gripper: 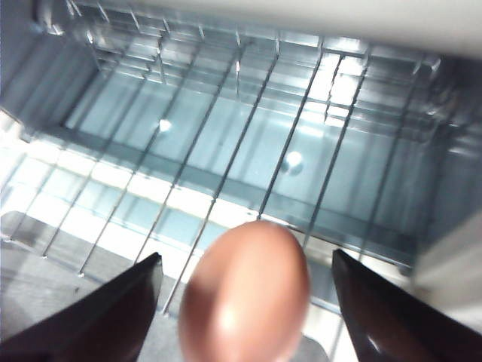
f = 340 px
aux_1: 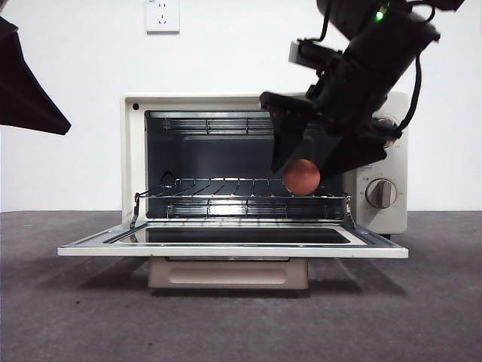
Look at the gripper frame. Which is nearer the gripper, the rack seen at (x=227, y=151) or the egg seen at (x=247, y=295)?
The egg
